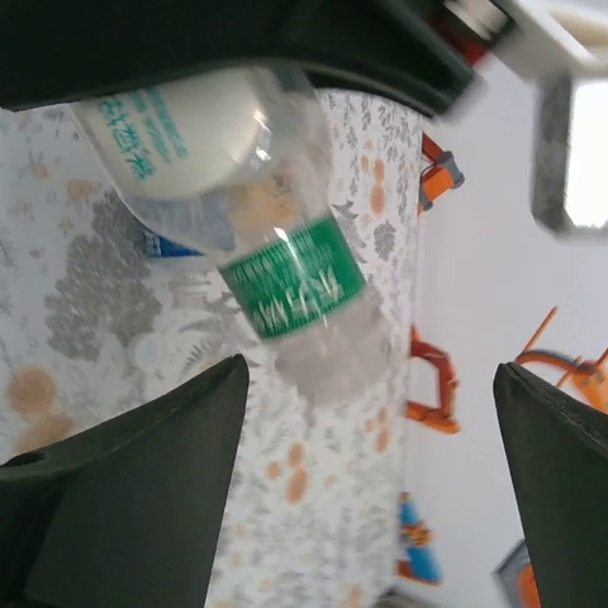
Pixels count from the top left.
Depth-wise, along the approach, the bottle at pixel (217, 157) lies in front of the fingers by 2.8 centimeters.
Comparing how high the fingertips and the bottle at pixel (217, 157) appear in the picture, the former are lower.
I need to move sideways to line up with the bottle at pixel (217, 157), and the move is 3.9 centimeters left.
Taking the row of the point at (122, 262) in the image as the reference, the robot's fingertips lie below it.
